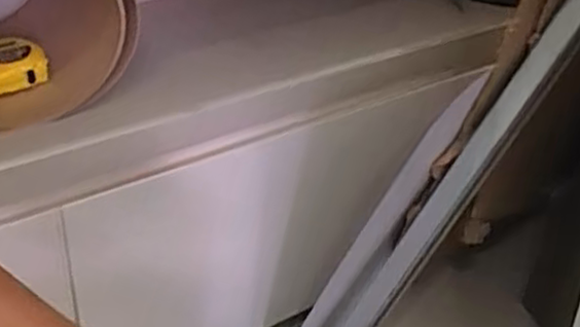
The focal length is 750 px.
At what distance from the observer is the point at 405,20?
101.7 centimetres

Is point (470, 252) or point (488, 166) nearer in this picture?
point (488, 166)

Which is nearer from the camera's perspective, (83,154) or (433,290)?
(83,154)

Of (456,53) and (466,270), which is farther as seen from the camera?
(466,270)

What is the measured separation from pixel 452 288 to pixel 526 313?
0.113 metres

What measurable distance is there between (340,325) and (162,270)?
244 millimetres

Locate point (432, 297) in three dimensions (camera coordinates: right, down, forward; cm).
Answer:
(21.6, 20.3, 113.0)

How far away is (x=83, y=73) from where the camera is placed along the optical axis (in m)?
0.836

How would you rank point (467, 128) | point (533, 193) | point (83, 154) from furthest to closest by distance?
point (533, 193) → point (467, 128) → point (83, 154)

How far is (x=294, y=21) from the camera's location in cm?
93.6

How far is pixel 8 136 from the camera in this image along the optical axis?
69.6cm

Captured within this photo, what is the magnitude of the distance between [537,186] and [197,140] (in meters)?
0.540

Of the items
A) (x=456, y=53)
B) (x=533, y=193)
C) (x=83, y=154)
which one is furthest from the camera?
(x=533, y=193)

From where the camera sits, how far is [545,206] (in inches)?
45.29

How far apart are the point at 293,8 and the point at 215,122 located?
0.287 m

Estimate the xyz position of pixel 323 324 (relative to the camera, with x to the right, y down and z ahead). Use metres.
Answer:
(0.041, 0.198, 0.924)

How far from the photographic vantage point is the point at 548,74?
751 millimetres

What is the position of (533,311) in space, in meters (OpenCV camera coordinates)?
(0.360, 0.218, 1.099)

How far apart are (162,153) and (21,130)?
0.133 m

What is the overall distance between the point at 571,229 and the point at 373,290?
400 millimetres

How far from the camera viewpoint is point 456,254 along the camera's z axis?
45.75 inches

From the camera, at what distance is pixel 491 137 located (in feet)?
2.630

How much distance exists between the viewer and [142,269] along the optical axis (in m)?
0.791
